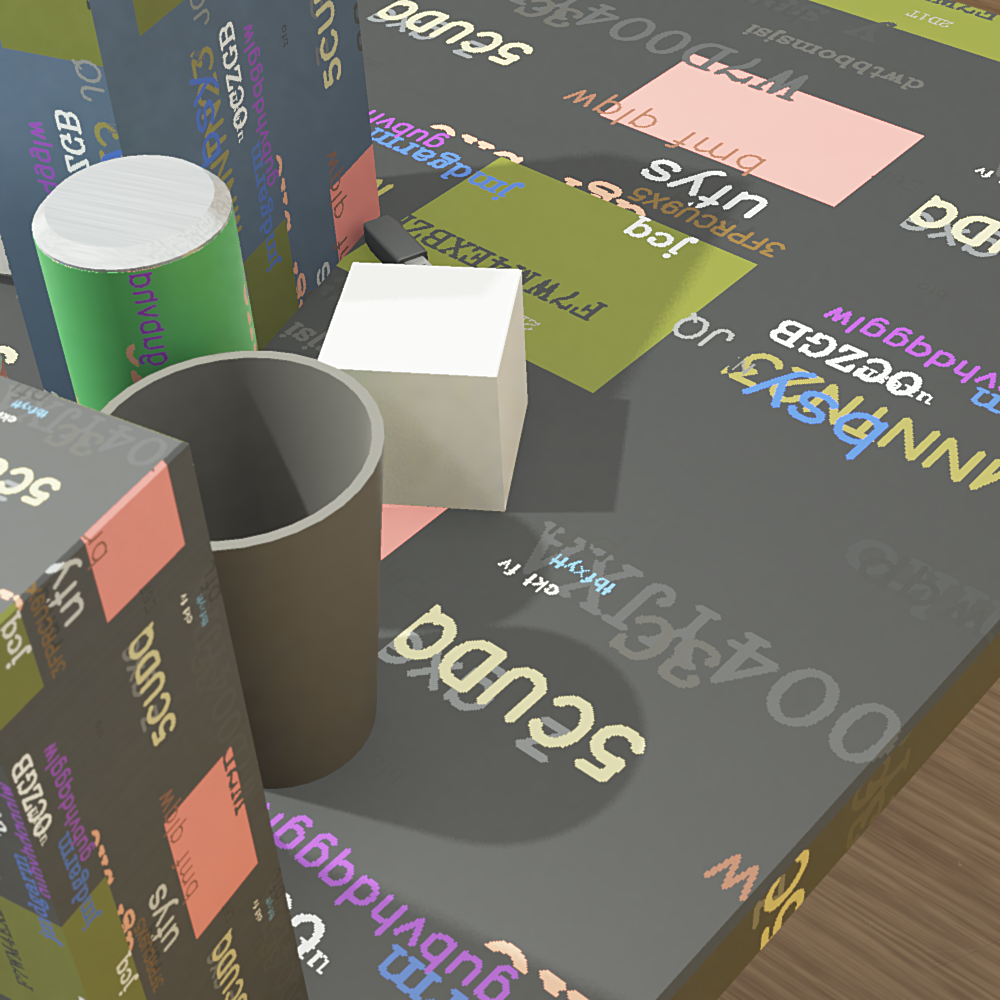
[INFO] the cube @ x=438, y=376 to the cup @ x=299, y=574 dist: 12.5 centimetres.
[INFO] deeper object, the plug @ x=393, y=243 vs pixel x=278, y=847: The plug @ x=393, y=243.
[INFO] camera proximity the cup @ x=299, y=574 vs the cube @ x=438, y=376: The cup.
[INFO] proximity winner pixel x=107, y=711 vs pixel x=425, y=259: Pixel x=107, y=711.
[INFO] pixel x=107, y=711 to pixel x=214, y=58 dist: 30.3 centimetres.
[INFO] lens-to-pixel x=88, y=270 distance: 45.2 centimetres.
